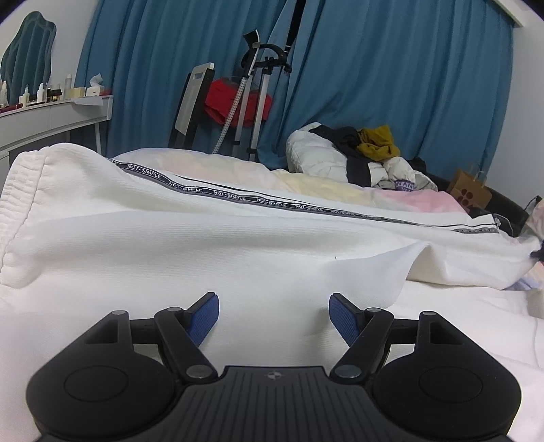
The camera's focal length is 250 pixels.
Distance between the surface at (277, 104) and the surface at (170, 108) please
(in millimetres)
They're about 695 millimetres apart.
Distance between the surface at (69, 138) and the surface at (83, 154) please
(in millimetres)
They're about 1905 millimetres apart.
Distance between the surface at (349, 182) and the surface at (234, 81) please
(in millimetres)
They're about 912 millimetres apart.
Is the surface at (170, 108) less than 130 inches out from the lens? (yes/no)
yes
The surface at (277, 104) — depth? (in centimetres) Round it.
143 centimetres from the camera.
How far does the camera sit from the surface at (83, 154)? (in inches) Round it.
Depth: 8 inches.
